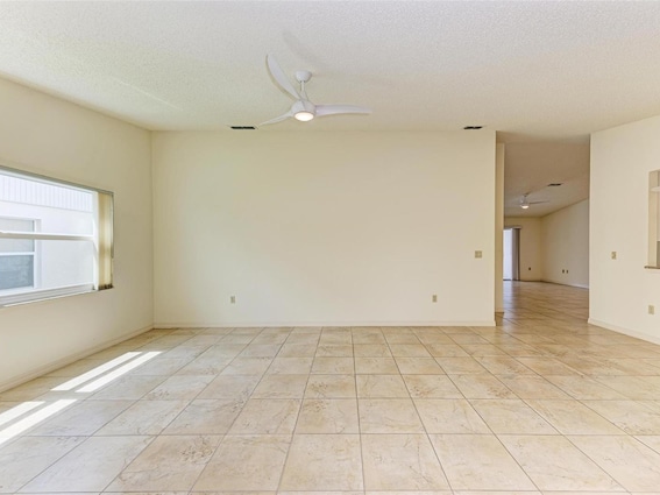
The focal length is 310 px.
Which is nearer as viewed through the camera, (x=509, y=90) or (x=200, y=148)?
(x=509, y=90)

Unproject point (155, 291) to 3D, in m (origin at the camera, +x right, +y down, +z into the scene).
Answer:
(-2.62, 0.67, 4.82)

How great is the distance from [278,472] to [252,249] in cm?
336

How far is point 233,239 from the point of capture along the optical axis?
15.6 feet

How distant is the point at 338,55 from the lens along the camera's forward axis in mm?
2605

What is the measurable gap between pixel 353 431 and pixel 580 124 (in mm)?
4777

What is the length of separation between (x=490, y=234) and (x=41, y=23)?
17.0ft

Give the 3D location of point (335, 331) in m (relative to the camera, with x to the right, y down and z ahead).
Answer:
(0.09, 1.20, 4.43)

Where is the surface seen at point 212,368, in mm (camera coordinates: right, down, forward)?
(-1184, 1229, 3213)

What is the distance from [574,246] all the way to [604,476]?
1057 centimetres

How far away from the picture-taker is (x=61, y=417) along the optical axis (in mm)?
2373

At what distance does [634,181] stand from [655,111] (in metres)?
0.88

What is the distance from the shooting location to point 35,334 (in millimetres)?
3150

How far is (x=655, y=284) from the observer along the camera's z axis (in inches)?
148

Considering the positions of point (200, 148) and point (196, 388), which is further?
point (200, 148)

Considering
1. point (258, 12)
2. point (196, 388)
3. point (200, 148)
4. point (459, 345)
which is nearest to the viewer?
point (258, 12)

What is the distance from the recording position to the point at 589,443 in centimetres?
185

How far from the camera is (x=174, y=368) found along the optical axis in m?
3.24

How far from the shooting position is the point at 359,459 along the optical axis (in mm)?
1798

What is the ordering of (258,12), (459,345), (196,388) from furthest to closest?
(459,345), (196,388), (258,12)

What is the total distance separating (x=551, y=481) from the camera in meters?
1.57

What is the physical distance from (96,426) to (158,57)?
9.52ft

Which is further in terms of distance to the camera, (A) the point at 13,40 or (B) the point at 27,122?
(B) the point at 27,122
